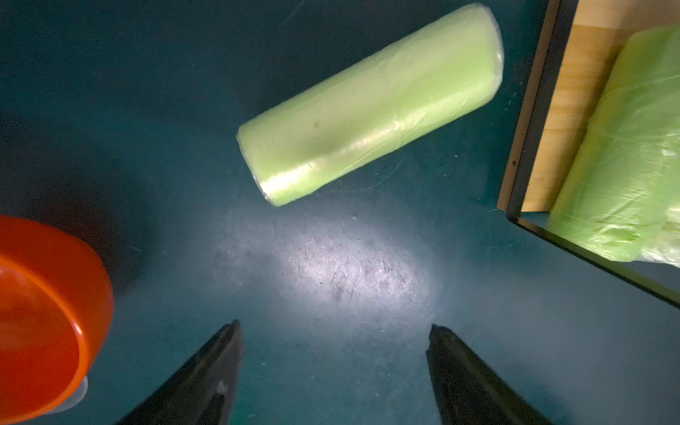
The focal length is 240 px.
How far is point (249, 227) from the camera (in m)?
0.17
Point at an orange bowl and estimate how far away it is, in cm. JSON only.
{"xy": [55, 284], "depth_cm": 11.2}
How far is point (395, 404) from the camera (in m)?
0.26
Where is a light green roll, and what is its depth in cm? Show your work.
Pixel: (435, 74)
Edges: (251, 171), (501, 40)
Apparent span = √((501 − 251)² + (171 − 40)²) = 282 px
Real span ≈ 13.8 cm
Distance = focal length × real span / apparent span = 240 × 13.8 / 282 = 11.7 cm
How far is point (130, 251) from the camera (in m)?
0.17
